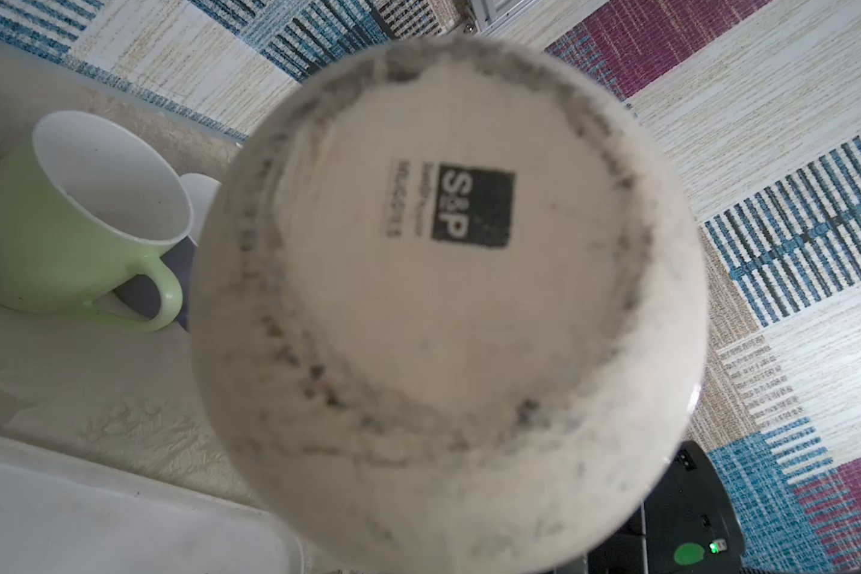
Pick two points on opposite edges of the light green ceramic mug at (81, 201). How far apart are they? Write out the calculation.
Actual size ≈ 11.8 cm
Endpoints: (65, 313), (94, 115)
Size in the image = √((94 - 65)² + (313 - 115)²) = 200 px
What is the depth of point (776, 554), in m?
0.583
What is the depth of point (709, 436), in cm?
59.4
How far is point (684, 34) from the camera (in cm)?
57.1
